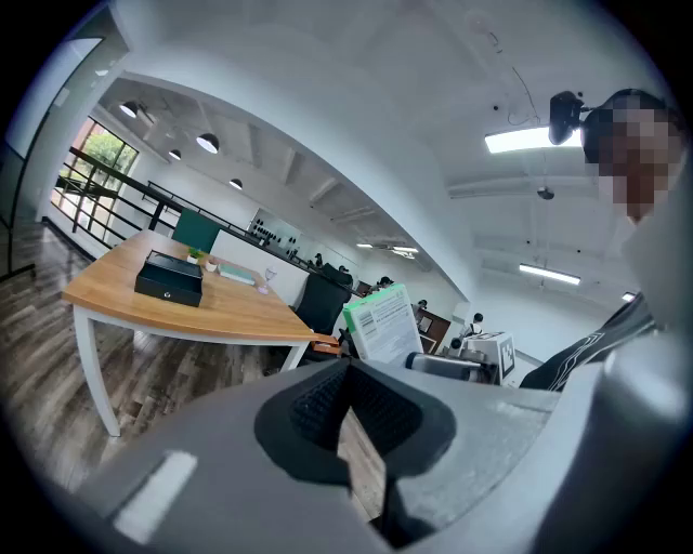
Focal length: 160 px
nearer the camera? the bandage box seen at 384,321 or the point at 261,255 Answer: The bandage box seen at 384,321.
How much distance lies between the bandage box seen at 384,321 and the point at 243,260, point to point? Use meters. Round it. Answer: 1.60 meters.
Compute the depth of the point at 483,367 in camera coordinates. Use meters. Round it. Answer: 0.17 meters.
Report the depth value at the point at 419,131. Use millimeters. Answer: 1798 millimeters.
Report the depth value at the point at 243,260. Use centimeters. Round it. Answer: 137 centimeters.
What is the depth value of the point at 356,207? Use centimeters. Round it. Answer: 504 centimeters.
